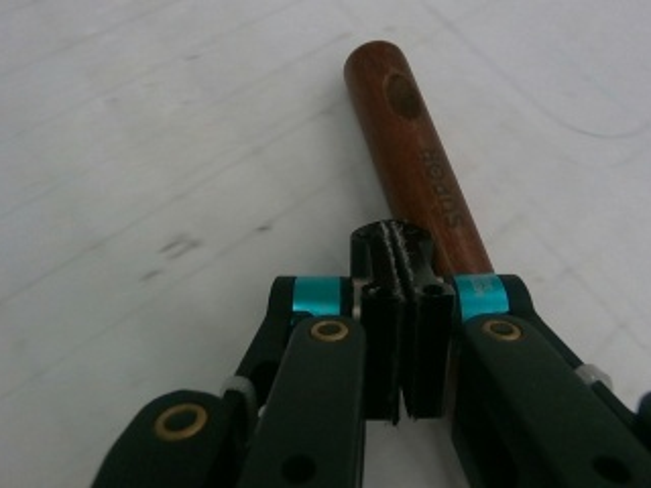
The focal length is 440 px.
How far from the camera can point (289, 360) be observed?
0.064m

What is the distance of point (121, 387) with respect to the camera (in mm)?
98

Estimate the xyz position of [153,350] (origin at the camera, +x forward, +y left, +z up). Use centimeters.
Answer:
(10.1, 3.9, -2.4)

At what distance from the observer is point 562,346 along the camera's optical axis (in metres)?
0.073

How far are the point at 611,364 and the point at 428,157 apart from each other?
0.241 feet

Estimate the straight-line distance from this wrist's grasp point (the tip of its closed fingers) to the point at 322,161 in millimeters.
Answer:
34

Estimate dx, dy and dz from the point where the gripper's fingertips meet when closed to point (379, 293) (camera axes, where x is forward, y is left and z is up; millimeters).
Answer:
(-35, 3, -2)

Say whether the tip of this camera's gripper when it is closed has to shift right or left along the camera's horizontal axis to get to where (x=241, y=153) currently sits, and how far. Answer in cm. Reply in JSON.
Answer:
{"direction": "left", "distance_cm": 3.6}

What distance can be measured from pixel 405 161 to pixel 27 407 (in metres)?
0.095

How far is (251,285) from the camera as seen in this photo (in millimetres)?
108

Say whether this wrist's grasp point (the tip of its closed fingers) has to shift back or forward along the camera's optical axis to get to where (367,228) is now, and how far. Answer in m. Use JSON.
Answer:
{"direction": "back", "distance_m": 0.022}

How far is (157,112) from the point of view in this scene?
122mm

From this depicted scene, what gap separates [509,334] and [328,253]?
5.3 centimetres

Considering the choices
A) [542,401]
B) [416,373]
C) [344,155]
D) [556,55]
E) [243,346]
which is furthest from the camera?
[556,55]

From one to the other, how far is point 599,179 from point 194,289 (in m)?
0.120

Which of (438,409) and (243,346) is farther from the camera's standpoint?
(243,346)

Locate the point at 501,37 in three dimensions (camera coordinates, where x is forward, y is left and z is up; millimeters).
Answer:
(145, -59, 69)

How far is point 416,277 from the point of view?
0.270ft

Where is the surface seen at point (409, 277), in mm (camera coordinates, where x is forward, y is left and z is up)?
(80, -15, -6)

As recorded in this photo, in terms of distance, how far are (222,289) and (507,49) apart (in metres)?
0.119

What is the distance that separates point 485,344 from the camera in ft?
0.218

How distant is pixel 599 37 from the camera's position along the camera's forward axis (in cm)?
15.1

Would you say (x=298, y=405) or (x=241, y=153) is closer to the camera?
(x=298, y=405)

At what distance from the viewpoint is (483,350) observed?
6.5 centimetres

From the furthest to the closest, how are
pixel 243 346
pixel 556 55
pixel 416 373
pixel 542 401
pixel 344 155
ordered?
1. pixel 556 55
2. pixel 344 155
3. pixel 243 346
4. pixel 416 373
5. pixel 542 401

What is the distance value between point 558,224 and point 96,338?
123mm

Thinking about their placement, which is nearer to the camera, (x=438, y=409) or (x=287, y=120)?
(x=438, y=409)
